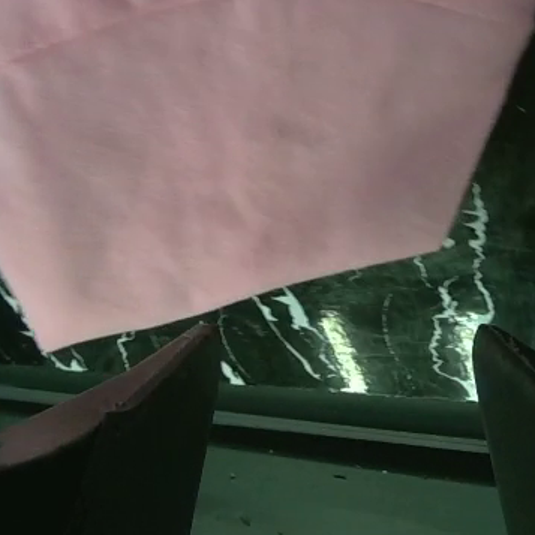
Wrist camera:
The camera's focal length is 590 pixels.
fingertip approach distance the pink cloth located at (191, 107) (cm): 5
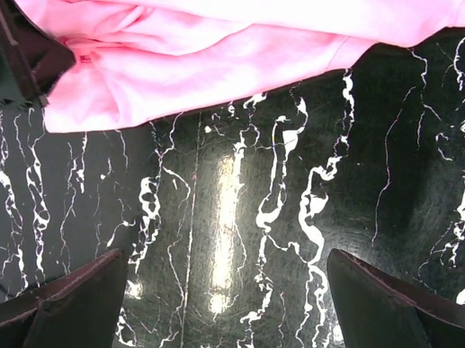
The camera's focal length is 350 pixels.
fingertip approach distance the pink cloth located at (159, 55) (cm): 24
